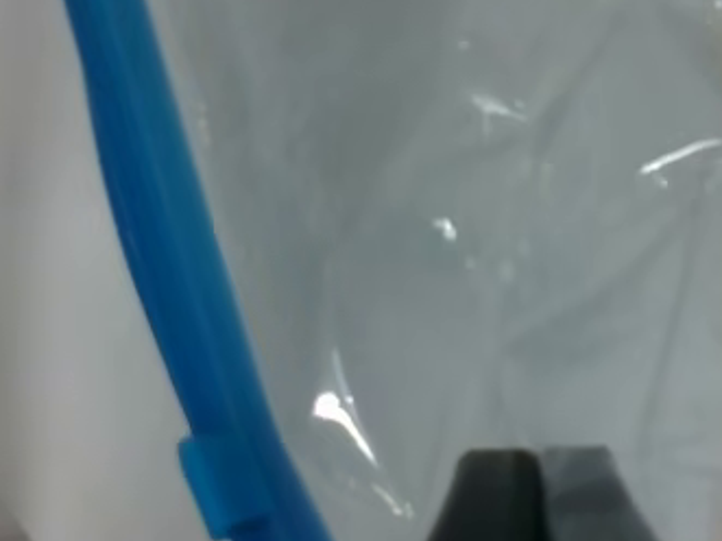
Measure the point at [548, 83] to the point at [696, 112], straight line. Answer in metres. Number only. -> 0.049
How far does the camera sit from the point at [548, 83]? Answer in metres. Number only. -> 0.320
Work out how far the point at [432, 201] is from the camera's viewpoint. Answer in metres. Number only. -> 0.360
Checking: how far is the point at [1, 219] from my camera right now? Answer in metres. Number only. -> 0.557
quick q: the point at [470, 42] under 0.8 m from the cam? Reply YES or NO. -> YES
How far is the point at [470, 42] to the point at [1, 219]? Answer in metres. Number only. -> 0.277
